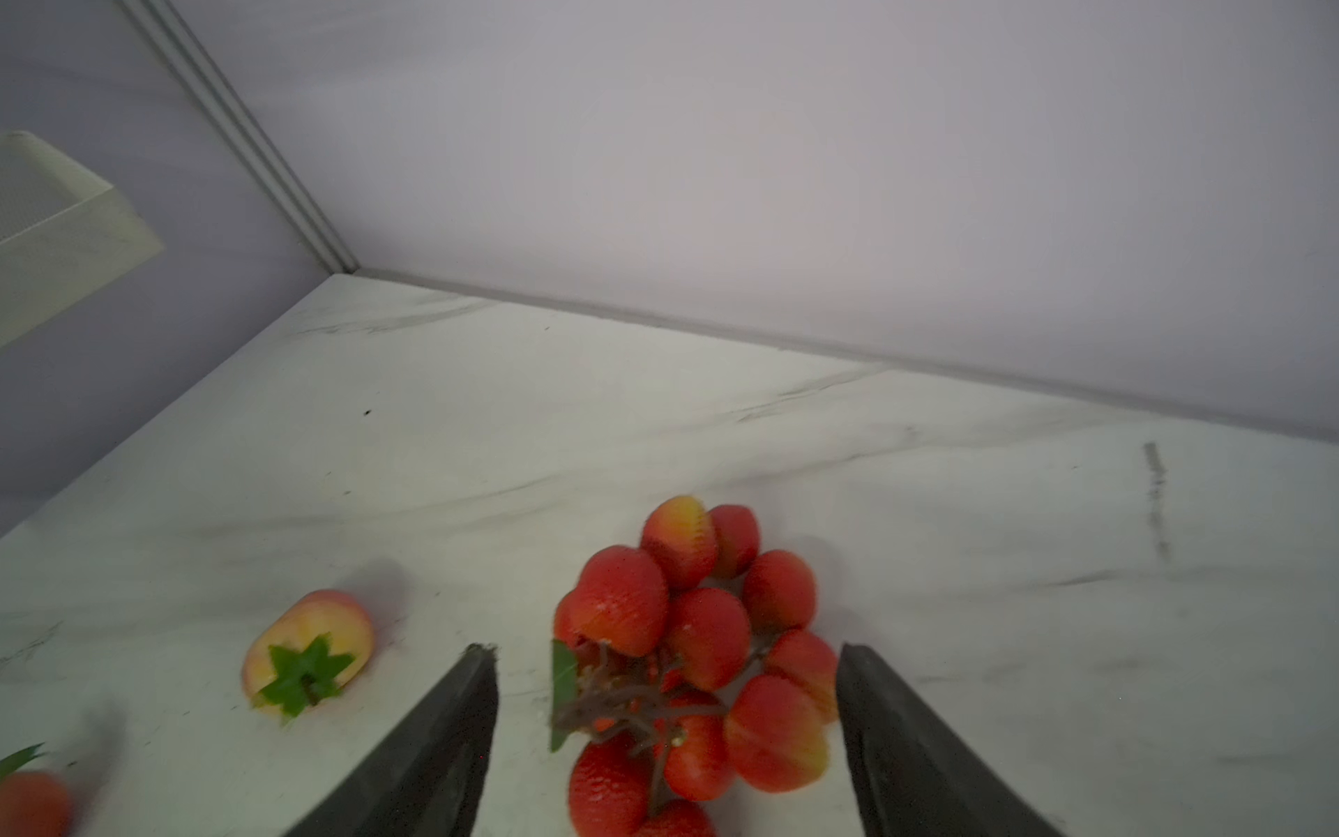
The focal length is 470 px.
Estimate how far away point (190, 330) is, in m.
0.55
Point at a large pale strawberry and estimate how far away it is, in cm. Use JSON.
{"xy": [314, 649], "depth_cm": 24.4}
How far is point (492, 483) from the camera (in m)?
0.34
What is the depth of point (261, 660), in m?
0.24
